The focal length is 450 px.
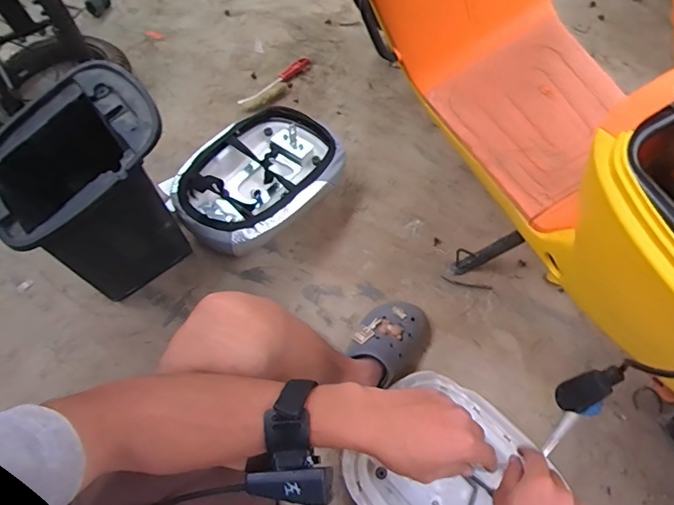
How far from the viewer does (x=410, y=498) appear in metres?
0.732

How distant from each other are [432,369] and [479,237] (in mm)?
314

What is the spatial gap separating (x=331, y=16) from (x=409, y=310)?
0.866 meters

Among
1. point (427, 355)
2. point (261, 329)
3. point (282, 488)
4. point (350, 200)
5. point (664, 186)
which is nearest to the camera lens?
point (282, 488)

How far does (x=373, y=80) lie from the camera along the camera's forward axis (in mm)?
1157

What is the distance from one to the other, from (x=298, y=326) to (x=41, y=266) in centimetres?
65.0

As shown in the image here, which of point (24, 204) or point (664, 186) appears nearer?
point (664, 186)

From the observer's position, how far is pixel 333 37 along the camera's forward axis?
1.211 metres

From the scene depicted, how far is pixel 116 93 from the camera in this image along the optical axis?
2.265 ft

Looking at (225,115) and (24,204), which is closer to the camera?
(24,204)

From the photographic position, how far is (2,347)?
875 millimetres

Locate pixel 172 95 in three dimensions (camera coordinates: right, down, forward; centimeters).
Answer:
(-40.3, -38.7, 112.0)

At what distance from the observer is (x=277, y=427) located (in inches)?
14.21

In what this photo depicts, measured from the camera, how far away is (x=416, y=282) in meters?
0.909

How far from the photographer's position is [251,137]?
981 mm

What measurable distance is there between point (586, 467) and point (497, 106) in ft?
2.062

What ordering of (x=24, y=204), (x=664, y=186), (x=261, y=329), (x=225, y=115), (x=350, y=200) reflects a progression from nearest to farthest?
1. (x=261, y=329)
2. (x=664, y=186)
3. (x=24, y=204)
4. (x=350, y=200)
5. (x=225, y=115)

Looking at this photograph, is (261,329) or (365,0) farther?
(365,0)

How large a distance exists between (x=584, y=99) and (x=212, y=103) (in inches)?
31.78

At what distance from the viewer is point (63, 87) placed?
2.320ft

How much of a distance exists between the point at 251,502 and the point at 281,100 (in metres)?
0.900

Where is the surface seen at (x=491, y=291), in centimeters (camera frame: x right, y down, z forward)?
(30.6, 7.7, 88.8)

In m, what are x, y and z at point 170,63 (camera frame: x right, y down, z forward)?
(-0.412, -0.467, 1.127)
